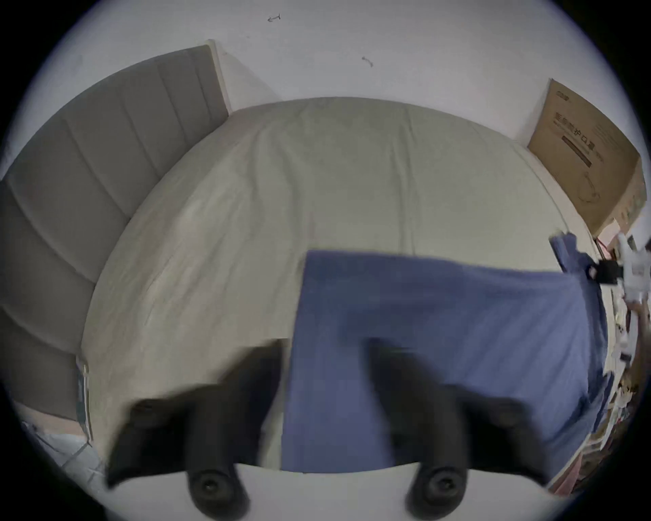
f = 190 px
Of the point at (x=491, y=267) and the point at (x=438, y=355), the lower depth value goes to the point at (x=438, y=355).
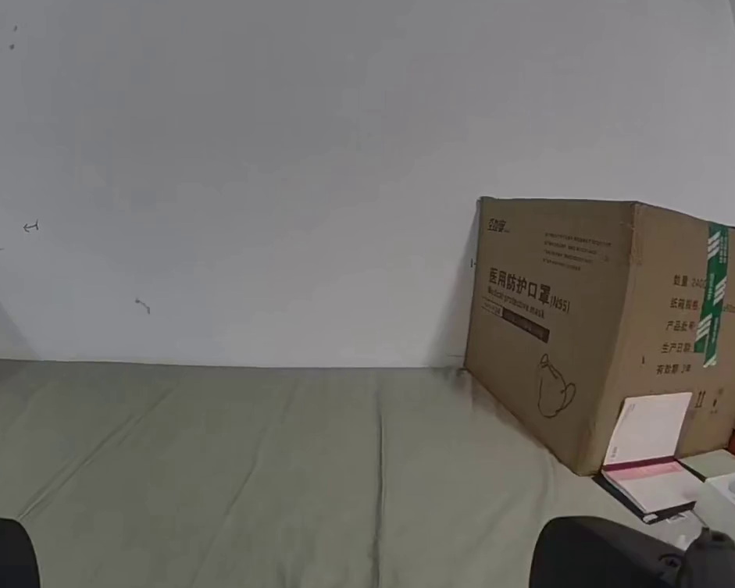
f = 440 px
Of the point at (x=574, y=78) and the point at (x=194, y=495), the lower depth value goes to the point at (x=194, y=495).
